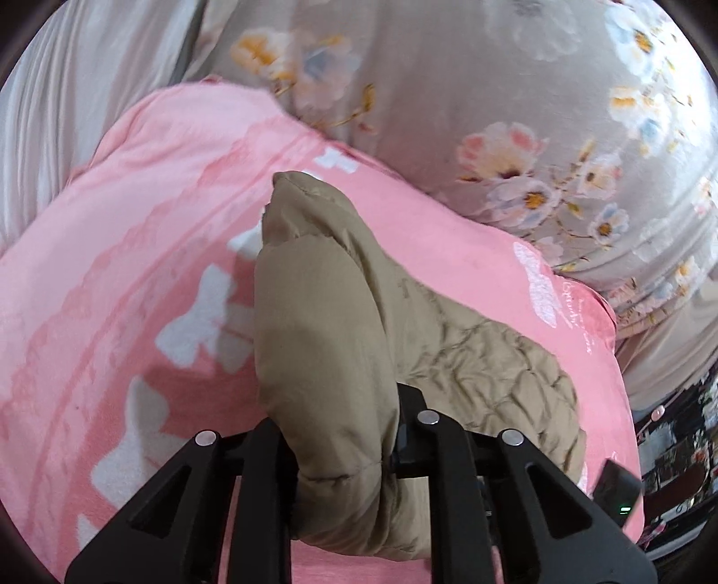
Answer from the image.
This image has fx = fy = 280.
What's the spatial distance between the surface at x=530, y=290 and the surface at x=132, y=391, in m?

0.743 m

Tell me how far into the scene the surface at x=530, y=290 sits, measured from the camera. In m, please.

0.581 m

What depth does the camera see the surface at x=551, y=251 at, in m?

0.713 m

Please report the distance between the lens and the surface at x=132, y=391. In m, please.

0.162 m

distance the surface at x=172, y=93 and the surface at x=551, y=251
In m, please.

1.078 m

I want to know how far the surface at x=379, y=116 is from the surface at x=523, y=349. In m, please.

0.530 m

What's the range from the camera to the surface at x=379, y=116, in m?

0.515 m

